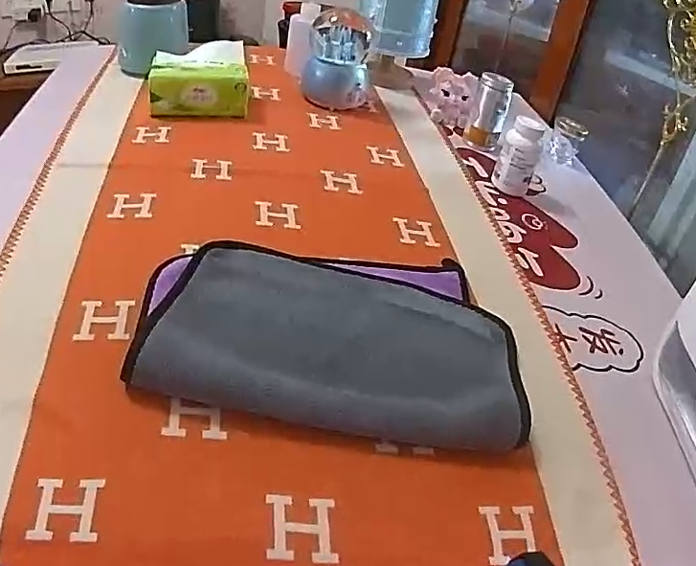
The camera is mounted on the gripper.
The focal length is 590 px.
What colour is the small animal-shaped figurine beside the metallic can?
The figurine is pink.

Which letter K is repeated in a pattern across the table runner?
The repeated letter on the table runner is H, not K.

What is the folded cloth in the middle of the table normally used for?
Wiping and drying surfaces

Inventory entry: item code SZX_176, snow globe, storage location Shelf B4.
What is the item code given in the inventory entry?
The item code given in the entry is SZX_176.

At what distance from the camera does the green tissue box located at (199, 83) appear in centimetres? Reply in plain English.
74.4 centimetres or so.

